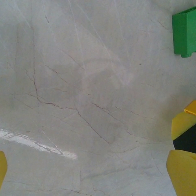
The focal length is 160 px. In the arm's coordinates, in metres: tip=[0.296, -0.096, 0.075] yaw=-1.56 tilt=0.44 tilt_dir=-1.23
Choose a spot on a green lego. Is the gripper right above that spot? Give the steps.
Green lego: at (193, 30)
Spot straight below the gripper: (59, 119)
Error right in the picture ~ 0.127 m
Error up in the picture ~ 0.077 m
Picture right, in the arm's axes = (cos(yaw), sin(yaw)) = (cos(-1.56), sin(-1.56)) = (0.011, -1.000)
Picture up, in the arm's axes = (-sin(yaw), cos(yaw)) = (1.000, 0.011)
Move = error right * picture right + error up * picture up = 0.127 * (0.011, -1.000) + 0.077 * (1.000, 0.011) = (0.078, -0.126) m
Target = tip + move = (0.296, -0.096) + (0.078, -0.126) = (0.374, -0.222) m
Length of the move = sqrt(0.078**2 + (-0.126)**2) = 0.148 m
Lined up (within 0.02 m)? 0.148 >= 0.02, so no
